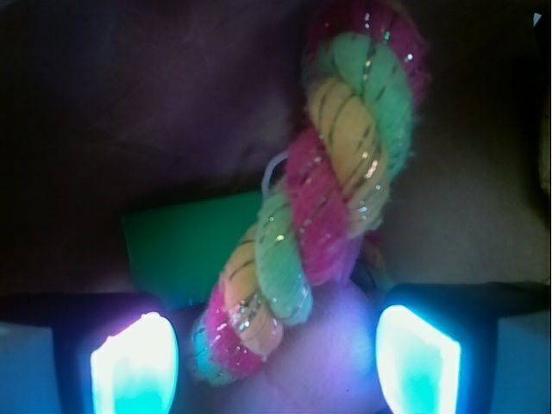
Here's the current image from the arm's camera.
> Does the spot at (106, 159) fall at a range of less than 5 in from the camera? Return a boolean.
true
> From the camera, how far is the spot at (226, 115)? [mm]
87
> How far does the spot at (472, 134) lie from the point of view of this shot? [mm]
89
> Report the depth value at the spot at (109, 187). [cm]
8.9
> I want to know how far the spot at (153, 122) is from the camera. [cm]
8.7
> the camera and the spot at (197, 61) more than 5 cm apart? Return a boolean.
true
